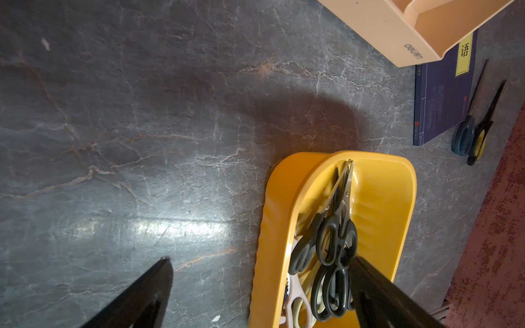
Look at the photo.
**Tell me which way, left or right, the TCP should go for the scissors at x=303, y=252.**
Right for the scissors at x=303, y=252.

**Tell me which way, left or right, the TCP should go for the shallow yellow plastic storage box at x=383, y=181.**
Right for the shallow yellow plastic storage box at x=383, y=181.

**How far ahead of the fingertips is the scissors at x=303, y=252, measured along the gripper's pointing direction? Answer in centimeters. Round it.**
7 cm.

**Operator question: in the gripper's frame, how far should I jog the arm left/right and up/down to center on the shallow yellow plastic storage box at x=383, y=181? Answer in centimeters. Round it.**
In the end effector's frame, pointing the fingers straight at the shallow yellow plastic storage box at x=383, y=181 calls for a shift of 14 cm to the right and 3 cm down.

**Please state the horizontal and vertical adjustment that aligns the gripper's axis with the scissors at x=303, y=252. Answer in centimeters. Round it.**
The alignment correction needed for the scissors at x=303, y=252 in the gripper's frame is 5 cm to the right and 8 cm down.

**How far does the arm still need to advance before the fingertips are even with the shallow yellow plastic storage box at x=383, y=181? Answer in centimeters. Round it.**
Still 12 cm.

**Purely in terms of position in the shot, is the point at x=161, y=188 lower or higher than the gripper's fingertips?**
The point at x=161, y=188 is higher in the shot.

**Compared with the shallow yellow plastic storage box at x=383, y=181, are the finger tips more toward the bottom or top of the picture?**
The finger tips are closer to the bottom edge than the shallow yellow plastic storage box at x=383, y=181.

